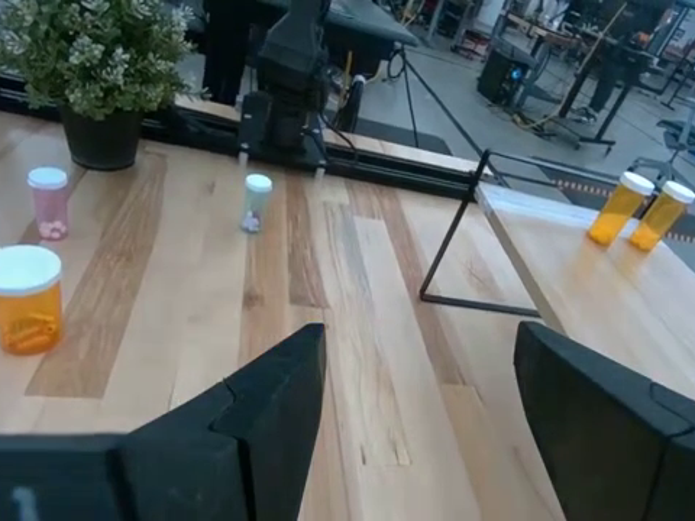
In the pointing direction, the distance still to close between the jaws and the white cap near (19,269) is 18.0 cm.
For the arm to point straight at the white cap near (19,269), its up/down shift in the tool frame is 5.3 cm down.
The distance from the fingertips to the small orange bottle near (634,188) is 34.4 cm.
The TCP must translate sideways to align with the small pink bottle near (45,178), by 29.1 cm left.
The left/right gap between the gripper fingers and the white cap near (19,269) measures 24.3 cm left.
